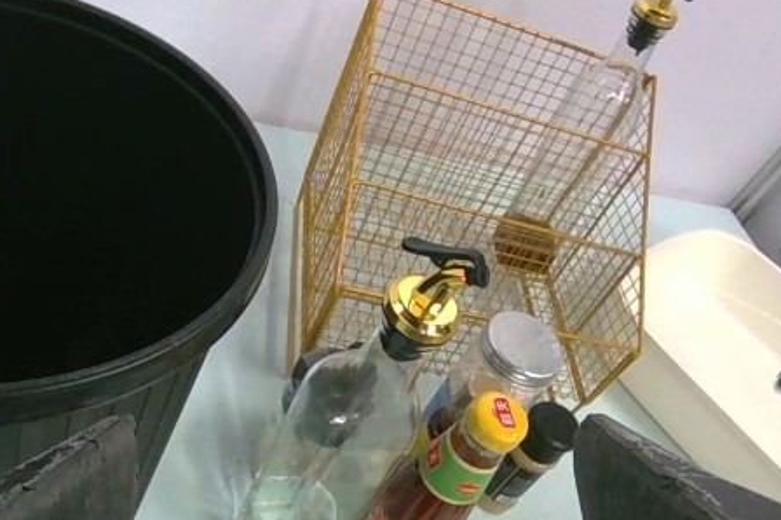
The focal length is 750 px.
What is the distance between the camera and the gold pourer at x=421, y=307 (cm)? About 32.2cm.
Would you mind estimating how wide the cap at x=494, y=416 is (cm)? About 3.2cm.
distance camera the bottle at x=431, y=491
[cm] About 43.3cm.
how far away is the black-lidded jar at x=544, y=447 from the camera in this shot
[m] About 0.527m.
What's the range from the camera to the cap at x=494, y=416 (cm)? About 39.5cm.
